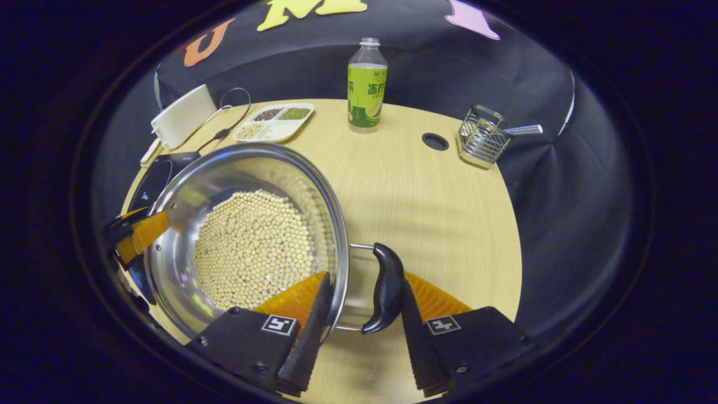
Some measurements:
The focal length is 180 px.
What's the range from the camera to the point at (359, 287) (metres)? 0.176 metres
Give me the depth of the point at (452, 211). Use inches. 9.2 inches
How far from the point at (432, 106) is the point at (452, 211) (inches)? 17.6 inches
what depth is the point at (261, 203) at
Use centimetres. 21.0 centimetres
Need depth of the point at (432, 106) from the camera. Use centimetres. 46.0 centimetres
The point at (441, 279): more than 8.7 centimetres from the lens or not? Yes
